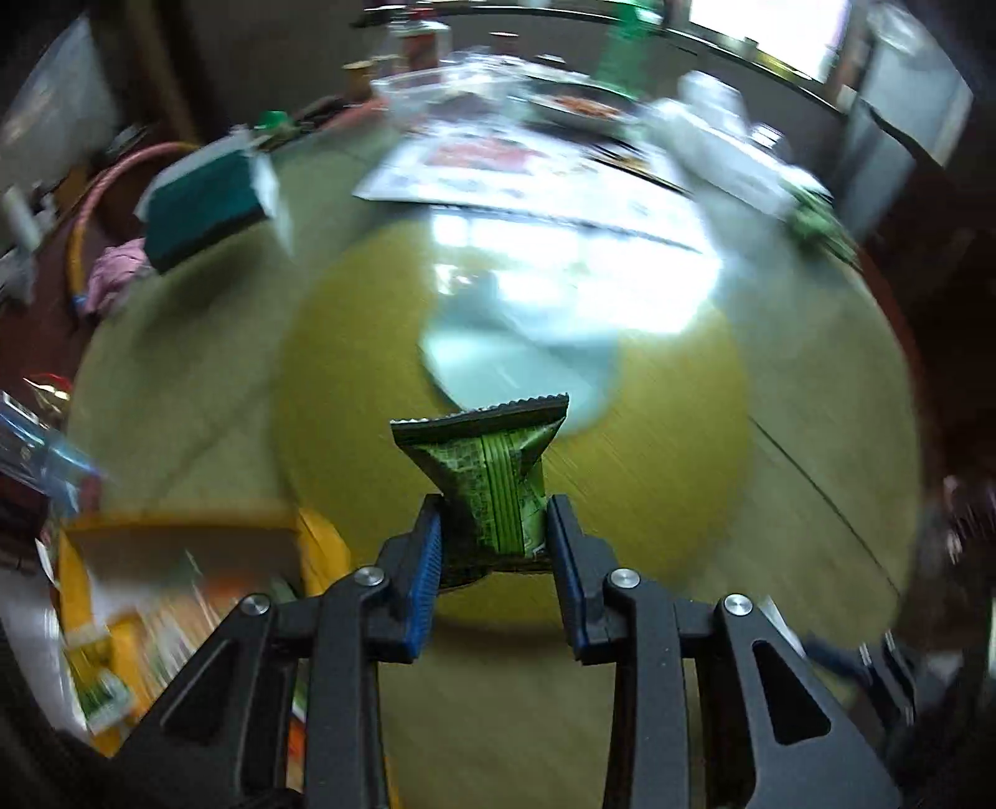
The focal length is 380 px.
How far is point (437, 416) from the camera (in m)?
0.213
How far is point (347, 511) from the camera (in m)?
0.190
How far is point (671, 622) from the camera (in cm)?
6.0
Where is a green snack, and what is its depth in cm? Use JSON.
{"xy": [498, 492], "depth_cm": 10.4}
